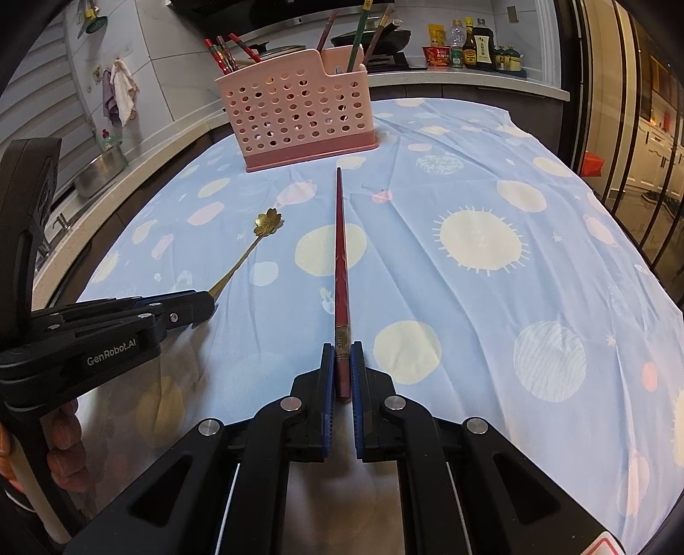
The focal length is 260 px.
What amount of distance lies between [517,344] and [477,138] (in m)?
0.313

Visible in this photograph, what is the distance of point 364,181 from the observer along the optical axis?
0.798 ft

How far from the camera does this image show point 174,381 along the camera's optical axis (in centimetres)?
13.4

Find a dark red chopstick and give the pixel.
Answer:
[340,255]

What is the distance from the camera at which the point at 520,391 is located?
98mm

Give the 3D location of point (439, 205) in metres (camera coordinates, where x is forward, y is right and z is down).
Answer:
(0.198, 0.078, -0.067)

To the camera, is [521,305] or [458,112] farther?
[458,112]

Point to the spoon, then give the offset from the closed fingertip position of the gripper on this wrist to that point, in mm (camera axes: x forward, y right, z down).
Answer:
[252,247], offset (76, -75, -69)

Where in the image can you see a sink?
(98, 167)

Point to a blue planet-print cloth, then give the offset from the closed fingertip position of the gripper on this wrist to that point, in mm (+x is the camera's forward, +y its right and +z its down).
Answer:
(470, 278), offset (18, 75, -42)

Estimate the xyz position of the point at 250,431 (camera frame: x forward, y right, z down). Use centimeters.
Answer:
(6.2, -2.5, 4.0)

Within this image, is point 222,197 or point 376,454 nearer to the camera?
point 376,454

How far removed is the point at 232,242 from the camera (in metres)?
0.217

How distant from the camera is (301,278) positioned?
0.172 m

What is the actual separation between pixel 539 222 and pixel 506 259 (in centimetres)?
6.5

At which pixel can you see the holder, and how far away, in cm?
(295, 111), 26.6 cm

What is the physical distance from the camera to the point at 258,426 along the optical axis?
6.4cm

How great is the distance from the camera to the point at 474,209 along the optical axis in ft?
0.618

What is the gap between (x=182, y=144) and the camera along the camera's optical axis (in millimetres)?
609

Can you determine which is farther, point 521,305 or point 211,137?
point 211,137

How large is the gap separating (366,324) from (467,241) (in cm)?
9.3

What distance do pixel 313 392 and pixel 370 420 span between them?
2.2cm
